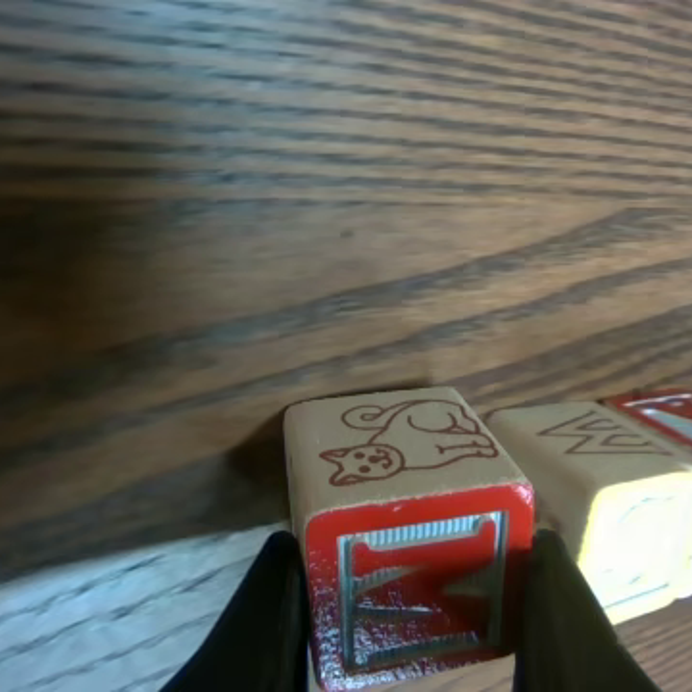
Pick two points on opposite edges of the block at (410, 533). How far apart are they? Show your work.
Actual span ≈ 3.0 cm
Edge pixels: (302, 549), (533, 515)
Span in pixels = √((533 - 302)² + (549 - 515)²) = 233 px
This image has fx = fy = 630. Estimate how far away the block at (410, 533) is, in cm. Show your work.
Depth = focal length · actual span / span in pixels = 630 · 3.0 / 233 = 8.1 cm
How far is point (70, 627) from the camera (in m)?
0.096
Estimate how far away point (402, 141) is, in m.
0.096
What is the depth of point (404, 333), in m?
0.108
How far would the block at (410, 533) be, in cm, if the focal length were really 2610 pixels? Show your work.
Depth = focal length · actual span / span in pixels = 2610 · 3.0 / 233 = 33.6 cm
